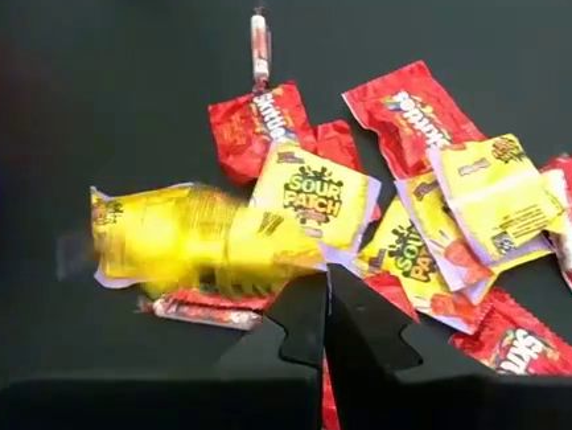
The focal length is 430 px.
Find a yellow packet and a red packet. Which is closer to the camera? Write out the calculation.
Yellow packet: at (502, 203), depth ≈ 26.0 cm
Red packet: at (403, 107), depth ≈ 31.2 cm
Comparison: 26.0 < 31.2
Closer to the camera: yellow packet
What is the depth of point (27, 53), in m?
0.394
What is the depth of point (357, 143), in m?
0.317
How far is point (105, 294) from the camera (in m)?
0.295
